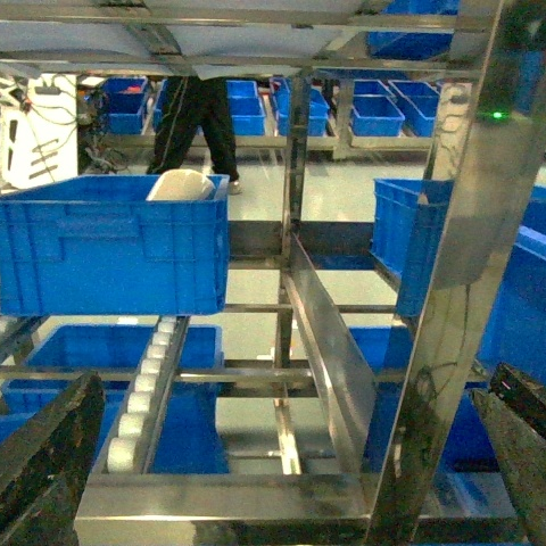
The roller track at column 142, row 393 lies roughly 41 centimeters from the fingertips.
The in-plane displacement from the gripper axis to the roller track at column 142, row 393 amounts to 13 centimeters left and 27 centimeters down.
